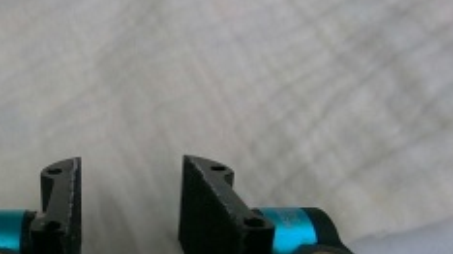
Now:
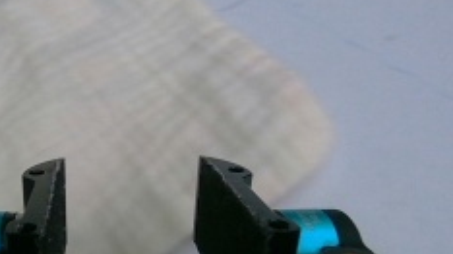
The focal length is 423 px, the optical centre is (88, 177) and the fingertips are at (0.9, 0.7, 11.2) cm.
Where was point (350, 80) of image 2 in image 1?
out of view
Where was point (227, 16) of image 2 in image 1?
out of view
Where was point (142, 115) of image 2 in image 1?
[292, 73]
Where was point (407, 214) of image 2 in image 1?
out of view
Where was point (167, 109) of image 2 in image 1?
[325, 69]
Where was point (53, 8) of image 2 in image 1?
out of view
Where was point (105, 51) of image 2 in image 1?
out of view
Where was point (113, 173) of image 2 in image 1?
[252, 142]
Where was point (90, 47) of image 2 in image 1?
out of view
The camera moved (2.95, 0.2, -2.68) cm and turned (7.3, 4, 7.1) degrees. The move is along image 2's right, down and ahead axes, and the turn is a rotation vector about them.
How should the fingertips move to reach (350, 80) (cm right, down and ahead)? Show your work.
Same point in image 1: out of view, so can't triangulate
Depth by eye ≈ 15.9 cm
Right of the camera = (x − centre x) × depth / focal length = (350 − 88) × 15.9 / 423 = 9.8 cm
Down from the camera = (y − centre y) × depth / focal length = (80 − 177) × 15.9 / 423 = -3.6 cm
Offset = (right, down, depth) − fingertips = (9.8, -3.6, 15.9) − (0.9, 0.7, 11.2) = (8.9, -4.3, 4.7) cm
Between the fingers? no
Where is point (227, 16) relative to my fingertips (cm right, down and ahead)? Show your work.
Same point in image 1: out of view, so can't triangulate
Depth by eye ≈ 18.5 cm
Right of the camera = (x − centre x) × depth / focal length = (227 − 88) × 18.5 / 423 = 6.1 cm
Down from the camera = (y − centre y) × depth / focal length = (16 − 177) × 18.5 / 423 = -7.0 cm
Offset = (right, down, depth) − fingertips = (6.1, -7.0, 18.5) − (0.9, 0.7, 11.2) = (5.2, -7.7, 7.3) cm
Between the fingers? no
